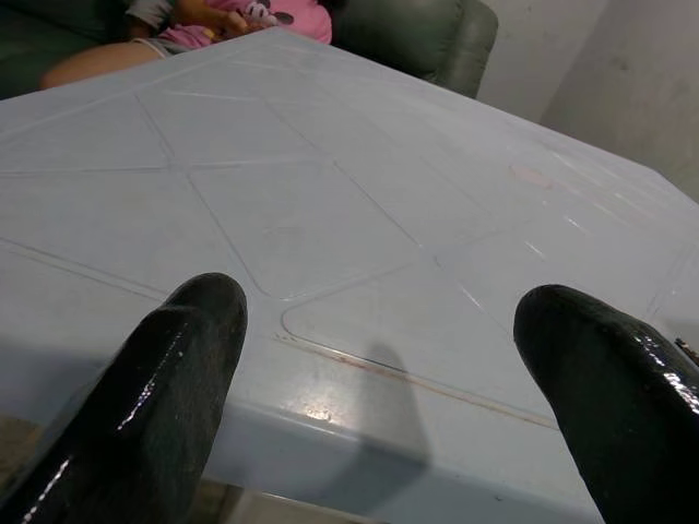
In the real scene, the spot at pixel (75, 112) and the spot at pixel (576, 455) are separated by 28.7 centimeters, point to point.
The spot at pixel (285, 204) sits 25.0 centimeters from the camera.
The camera sees the spot at pixel (553, 252) at a depth of 33.3 centimeters.
The distance between the lens and the spot at pixel (75, 112) is 25.1 centimeters.
As far as I can tell, the spot at pixel (82, 255) is 16.1 centimeters from the camera.
